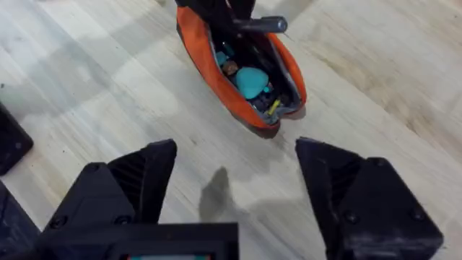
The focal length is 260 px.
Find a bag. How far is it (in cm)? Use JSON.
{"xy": [242, 58], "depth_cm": 35.9}
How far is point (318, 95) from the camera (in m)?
0.37
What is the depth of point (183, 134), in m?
0.38
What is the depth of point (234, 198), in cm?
35.6
